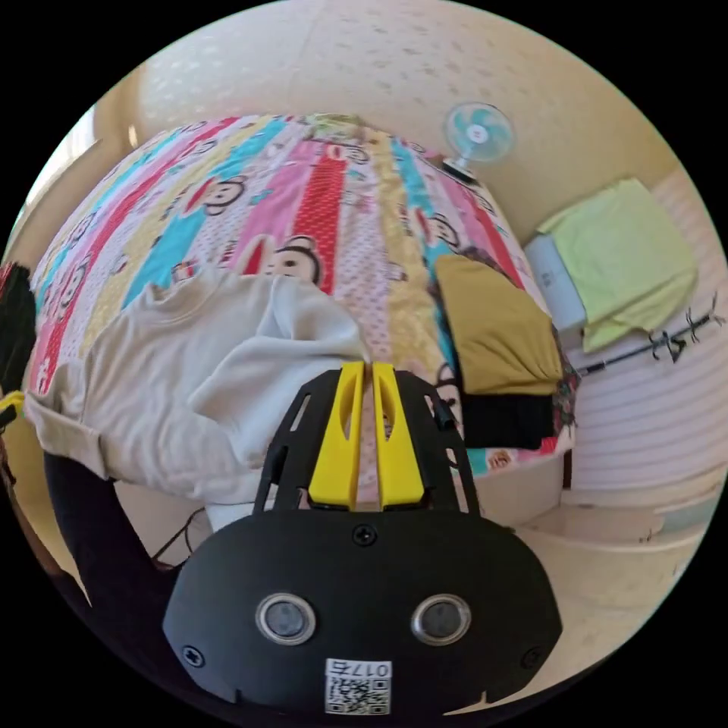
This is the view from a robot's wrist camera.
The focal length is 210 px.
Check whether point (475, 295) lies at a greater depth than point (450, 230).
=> no
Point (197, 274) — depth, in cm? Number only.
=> 27.3
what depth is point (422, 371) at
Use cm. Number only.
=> 38.7
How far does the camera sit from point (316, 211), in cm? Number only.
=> 41.3
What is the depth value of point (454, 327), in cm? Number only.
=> 39.1
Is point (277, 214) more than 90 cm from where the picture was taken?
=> no
